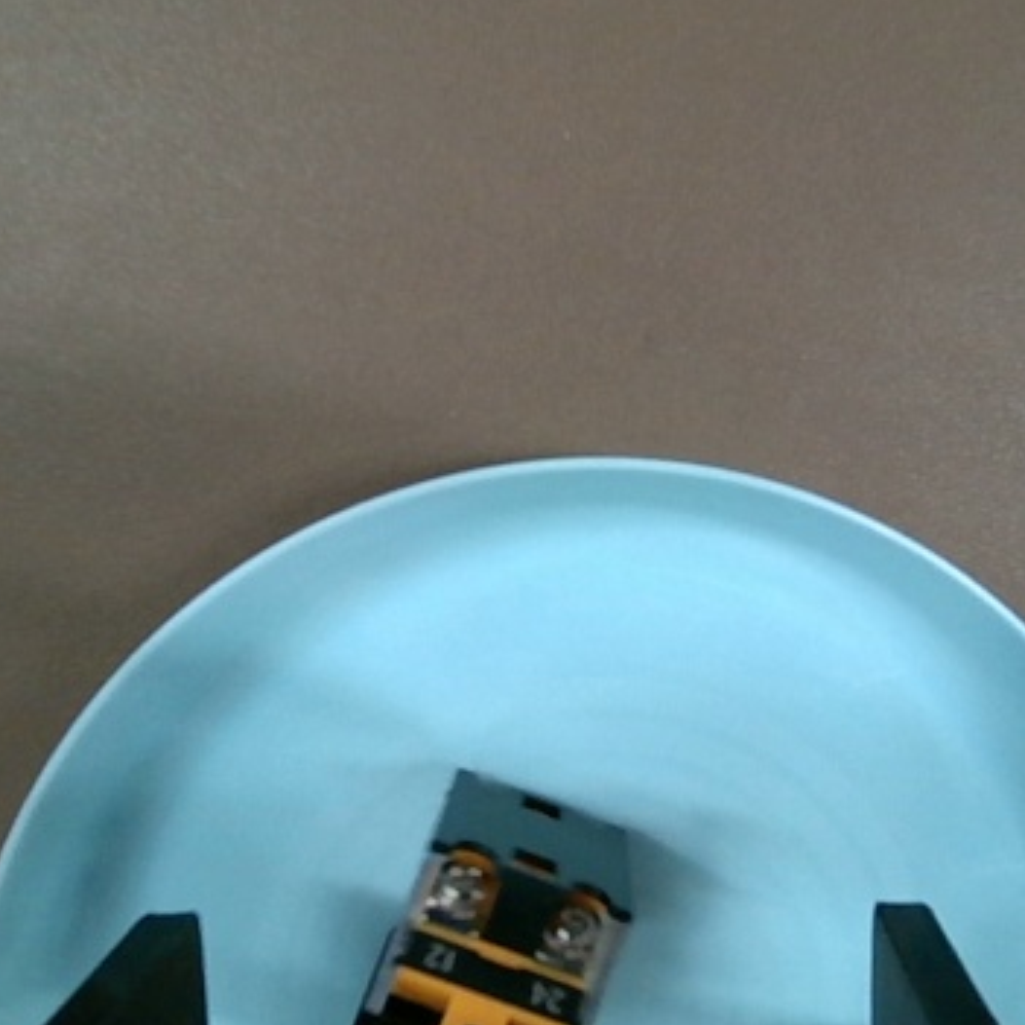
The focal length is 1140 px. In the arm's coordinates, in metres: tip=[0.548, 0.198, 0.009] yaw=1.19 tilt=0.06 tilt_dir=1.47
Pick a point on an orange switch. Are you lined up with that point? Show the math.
Orange switch: pixel (489, 1006)
Where the gripper would land: (545, 931)
Offset right in the image ≈ -0.007 m
Offset up in the image ≈ -0.003 m
Image right, in the arm's axes = (cos(yaw), sin(yaw)) = (cos(1.19), sin(1.19)) = (0.372, 0.928)
Image up, in the arm's axes = (-sin(yaw), cos(yaw)) = (-0.928, 0.372)
Move = offset right * image right + offset up * image up = -0.007 * (0.372, 0.928) + (-0.003) * (-0.928, 0.372) = (0.000, -0.008) m
Target = tip + move = (0.548, 0.198) + (0.000, -0.008) = (0.548, 0.190) m
Length of the move = sqrt(0.000^2 + (-0.008)^2) = 0.008 m
Lined up (within 0.02 m)? 0.008 < 0.02, so yes
